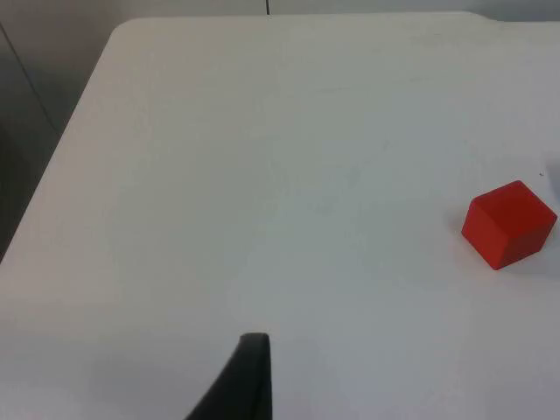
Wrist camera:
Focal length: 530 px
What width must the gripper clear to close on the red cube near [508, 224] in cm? ~6.6 centimetres
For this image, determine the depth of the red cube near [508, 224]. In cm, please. ~43.7 centimetres
